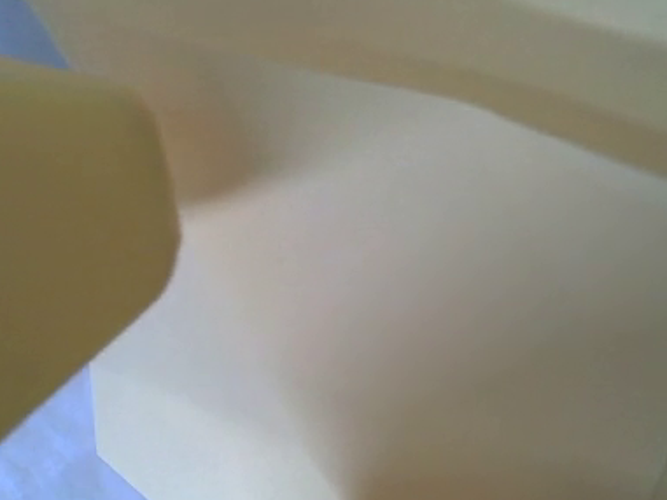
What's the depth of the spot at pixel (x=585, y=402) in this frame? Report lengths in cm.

6.2

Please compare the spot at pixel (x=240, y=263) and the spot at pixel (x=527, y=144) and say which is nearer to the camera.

spot at pixel (x=527, y=144)

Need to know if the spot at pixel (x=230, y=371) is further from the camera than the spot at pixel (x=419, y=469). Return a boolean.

True

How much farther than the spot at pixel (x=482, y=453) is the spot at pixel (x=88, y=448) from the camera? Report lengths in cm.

6.7

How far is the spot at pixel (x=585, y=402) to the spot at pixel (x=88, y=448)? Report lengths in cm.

10.9

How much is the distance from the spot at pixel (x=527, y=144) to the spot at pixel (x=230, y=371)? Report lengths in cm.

5.6

